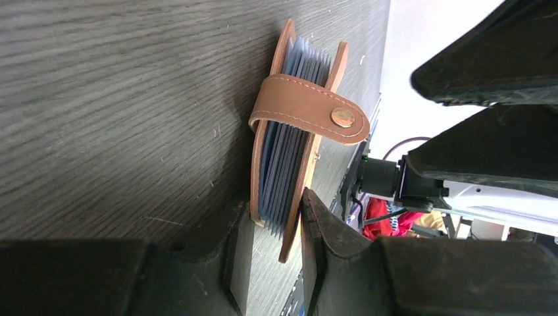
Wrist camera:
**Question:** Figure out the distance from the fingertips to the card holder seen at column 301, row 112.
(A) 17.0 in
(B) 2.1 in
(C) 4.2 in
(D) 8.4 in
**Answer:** (B) 2.1 in

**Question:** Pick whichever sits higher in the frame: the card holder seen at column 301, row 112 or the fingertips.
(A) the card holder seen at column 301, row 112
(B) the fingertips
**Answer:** (A) the card holder seen at column 301, row 112

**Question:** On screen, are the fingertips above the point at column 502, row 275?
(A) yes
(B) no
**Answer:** (A) yes

